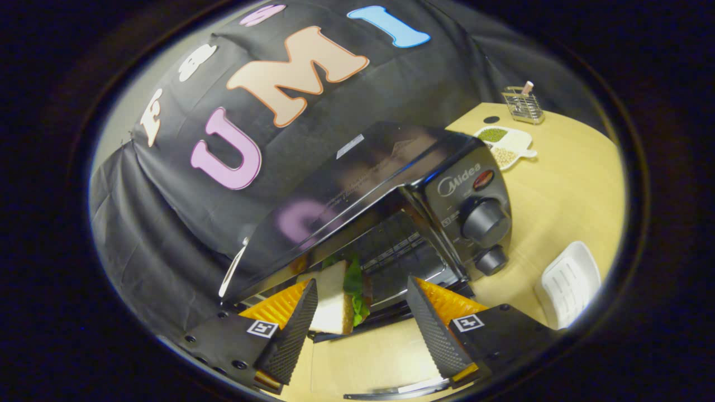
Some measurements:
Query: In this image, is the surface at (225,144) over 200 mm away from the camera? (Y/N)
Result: Y.
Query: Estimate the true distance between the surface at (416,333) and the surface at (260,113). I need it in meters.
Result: 0.67
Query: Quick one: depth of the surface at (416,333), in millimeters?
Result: 166
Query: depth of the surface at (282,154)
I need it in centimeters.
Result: 51
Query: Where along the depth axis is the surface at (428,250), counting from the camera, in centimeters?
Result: 22
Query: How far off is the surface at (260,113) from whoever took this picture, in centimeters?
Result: 41
